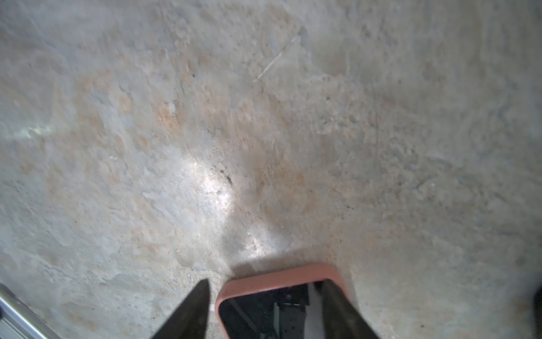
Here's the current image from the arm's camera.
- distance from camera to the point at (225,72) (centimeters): 8.3
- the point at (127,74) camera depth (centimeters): 8.7
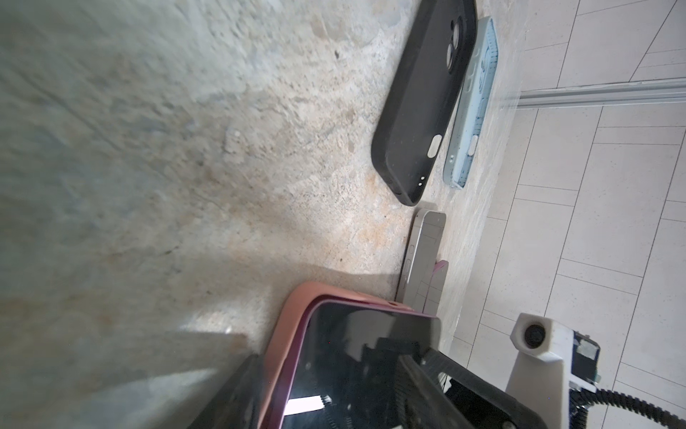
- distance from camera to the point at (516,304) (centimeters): 61.9
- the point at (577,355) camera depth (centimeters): 18.0
